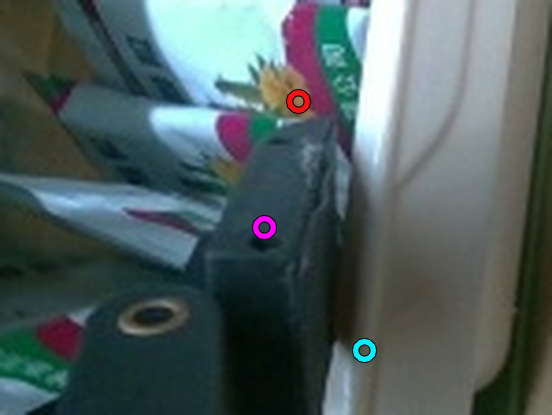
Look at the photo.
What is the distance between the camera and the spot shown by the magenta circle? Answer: Roughly 7.7 cm
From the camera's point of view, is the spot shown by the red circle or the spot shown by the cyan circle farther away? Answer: The spot shown by the red circle
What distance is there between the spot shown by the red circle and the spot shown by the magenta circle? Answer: Roughly 4.6 cm
